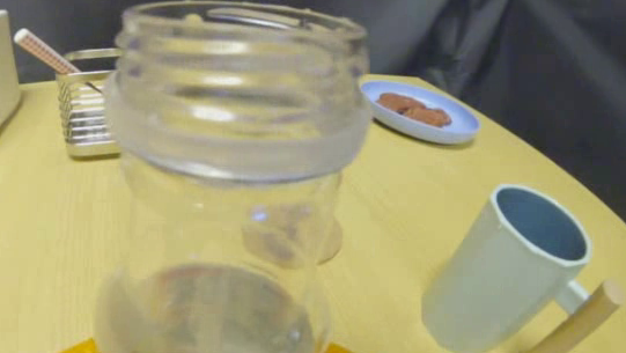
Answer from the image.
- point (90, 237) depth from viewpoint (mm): 232
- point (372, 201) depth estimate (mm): 350
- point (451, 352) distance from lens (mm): 215
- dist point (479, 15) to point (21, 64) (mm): 1163
